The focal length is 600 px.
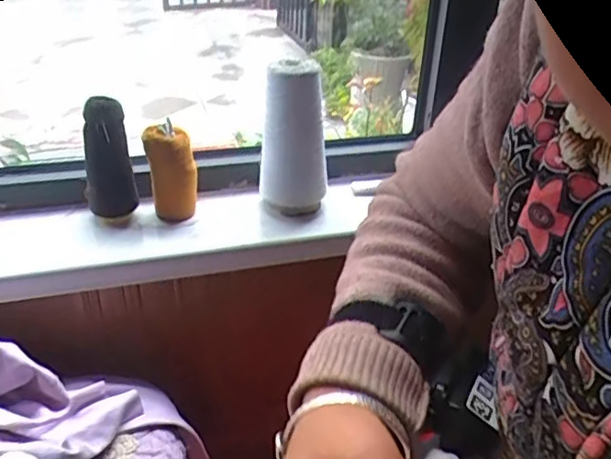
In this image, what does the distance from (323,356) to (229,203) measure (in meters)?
0.513

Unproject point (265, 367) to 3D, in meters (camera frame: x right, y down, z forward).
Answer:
(-0.062, 0.215, 0.930)

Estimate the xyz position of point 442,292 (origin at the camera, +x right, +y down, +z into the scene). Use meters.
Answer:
(0.084, 0.039, 0.367)

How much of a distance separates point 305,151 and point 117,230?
0.257m

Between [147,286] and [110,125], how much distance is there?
0.679 ft

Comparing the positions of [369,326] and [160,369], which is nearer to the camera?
[369,326]

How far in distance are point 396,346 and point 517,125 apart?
13.8 cm

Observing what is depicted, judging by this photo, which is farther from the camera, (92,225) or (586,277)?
(92,225)

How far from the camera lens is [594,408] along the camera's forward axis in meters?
0.222

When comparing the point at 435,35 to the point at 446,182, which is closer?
the point at 446,182

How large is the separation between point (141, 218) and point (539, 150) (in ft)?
2.000

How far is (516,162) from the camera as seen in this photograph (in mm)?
254

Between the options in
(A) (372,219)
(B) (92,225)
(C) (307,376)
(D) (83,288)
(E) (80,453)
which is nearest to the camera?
(C) (307,376)

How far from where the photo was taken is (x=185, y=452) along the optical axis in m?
0.679

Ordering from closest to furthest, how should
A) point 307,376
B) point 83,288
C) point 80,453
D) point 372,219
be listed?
point 307,376 → point 372,219 → point 80,453 → point 83,288

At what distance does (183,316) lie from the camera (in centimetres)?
80.0

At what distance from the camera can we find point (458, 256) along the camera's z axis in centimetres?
38.7

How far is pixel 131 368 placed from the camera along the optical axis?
0.793 metres

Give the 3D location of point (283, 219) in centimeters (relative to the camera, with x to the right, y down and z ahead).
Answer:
(-2.8, -1.2, 76.5)

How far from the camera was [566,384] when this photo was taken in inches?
9.15

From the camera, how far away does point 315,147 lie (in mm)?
755

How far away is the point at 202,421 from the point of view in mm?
895

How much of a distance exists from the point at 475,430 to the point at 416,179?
16.3 centimetres
